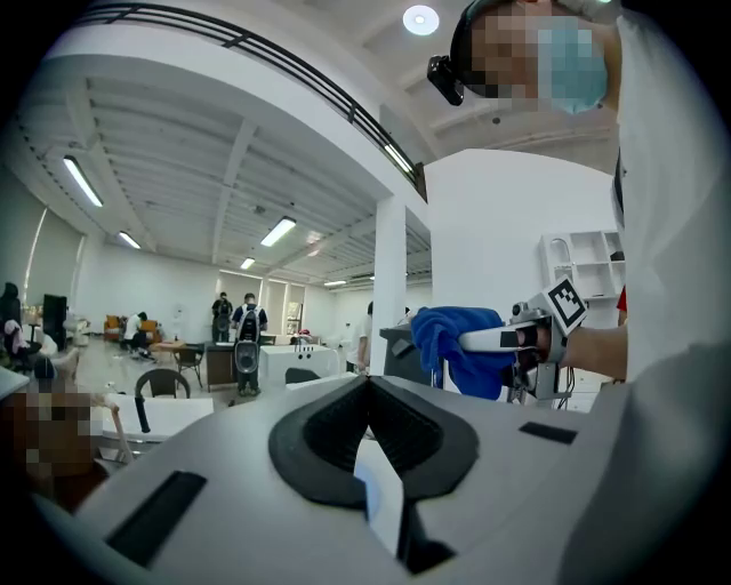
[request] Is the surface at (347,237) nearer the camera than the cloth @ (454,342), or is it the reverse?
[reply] cloth @ (454,342)
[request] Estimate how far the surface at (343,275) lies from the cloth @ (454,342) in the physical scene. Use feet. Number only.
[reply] 16.4
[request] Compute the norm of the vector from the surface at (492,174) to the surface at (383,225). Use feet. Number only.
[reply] 6.0
